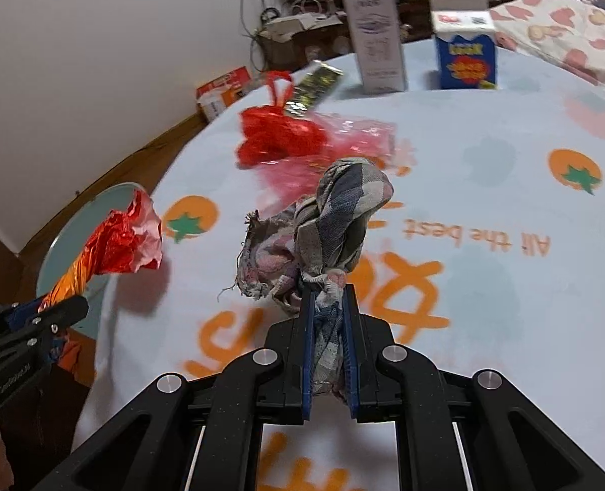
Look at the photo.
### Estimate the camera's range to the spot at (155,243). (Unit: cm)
The spot at (155,243) sits about 20.3 cm away.

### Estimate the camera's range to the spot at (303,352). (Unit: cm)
The spot at (303,352) sits about 8.1 cm away.

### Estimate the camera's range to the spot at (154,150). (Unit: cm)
The spot at (154,150) sits about 188.9 cm away.

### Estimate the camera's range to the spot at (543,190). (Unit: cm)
The spot at (543,190) sits about 18.3 cm away.

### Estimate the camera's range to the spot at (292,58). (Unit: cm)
The spot at (292,58) sits about 159.6 cm away.

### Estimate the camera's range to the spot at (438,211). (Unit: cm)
The spot at (438,211) sits about 20.7 cm away.

